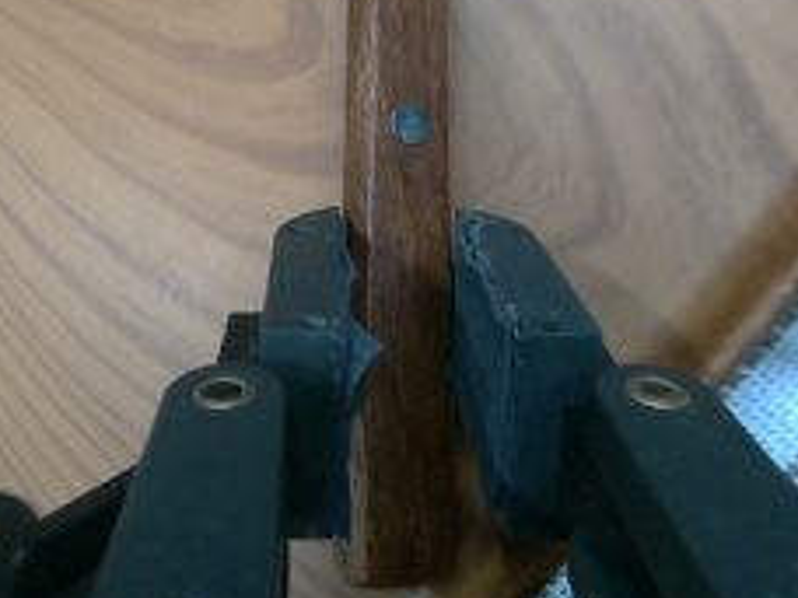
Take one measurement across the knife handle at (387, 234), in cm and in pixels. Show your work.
True span ≈ 1.2 cm
Edge pixels: (347, 234), (449, 234)
Span in pixels = 449 - 347 = 102 px
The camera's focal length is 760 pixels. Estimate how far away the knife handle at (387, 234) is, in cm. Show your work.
Distance from the camera = focal length × true span / span in pixels = 760 × 1.2 / 102 = 8.9 cm
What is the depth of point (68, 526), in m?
0.064
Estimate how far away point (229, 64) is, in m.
0.135
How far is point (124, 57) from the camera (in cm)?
14.1
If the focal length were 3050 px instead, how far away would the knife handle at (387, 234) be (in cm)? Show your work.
Distance from the camera = focal length × true span / span in pixels = 3050 × 1.2 / 102 = 35.9 cm
